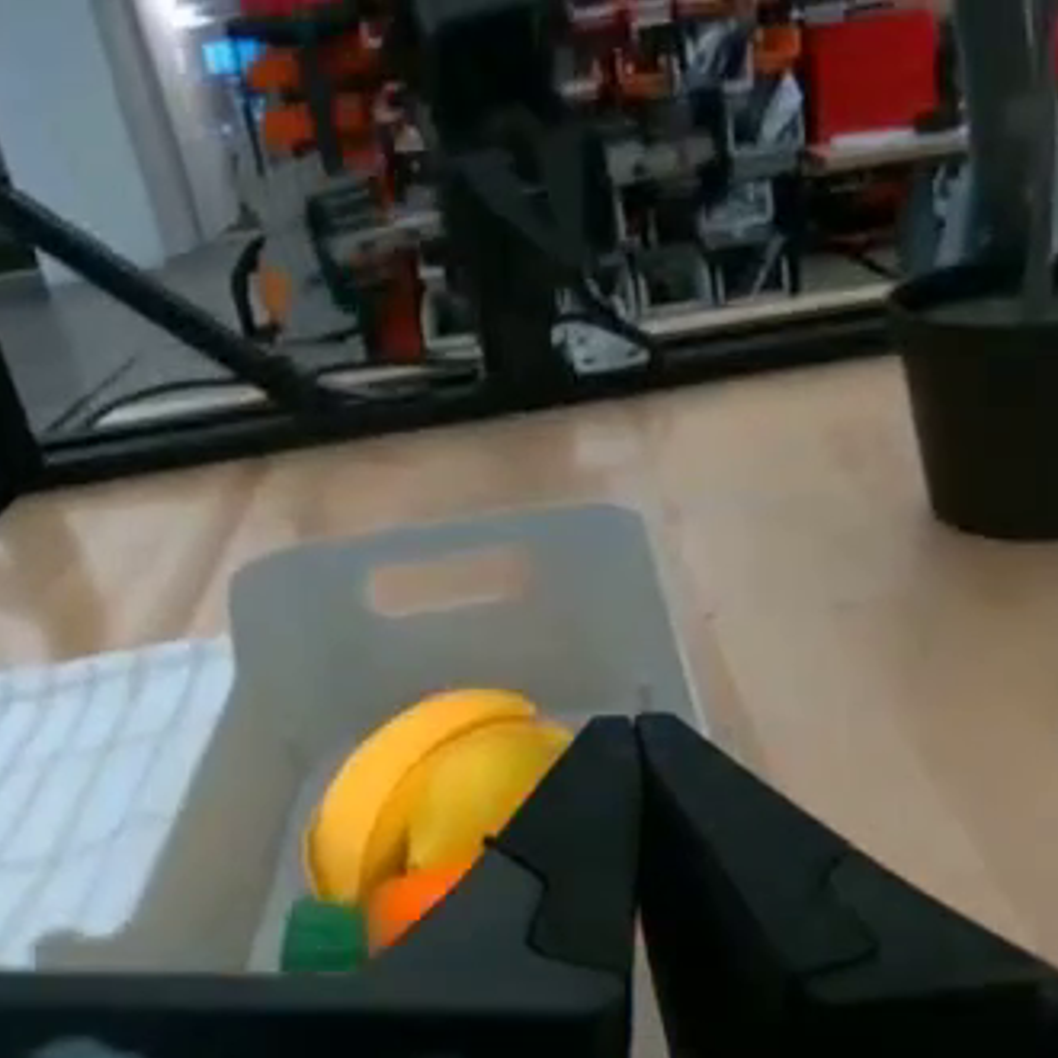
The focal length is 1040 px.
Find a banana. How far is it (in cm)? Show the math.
Location: (354, 844)
Opposite edges: (312, 881), (482, 690)
Span in the image = sqrt((482 - 312)**2 + (881 - 690)**2) = 256 px
Physical span ~ 7.6 cm
Distance = focal length * physical span / span in the image = 1040 * 7.6 / 256 = 30.9 cm
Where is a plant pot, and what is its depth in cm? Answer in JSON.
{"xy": [1030, 392], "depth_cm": 39.7}
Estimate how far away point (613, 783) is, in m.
0.09
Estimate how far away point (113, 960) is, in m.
0.22
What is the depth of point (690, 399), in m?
0.67
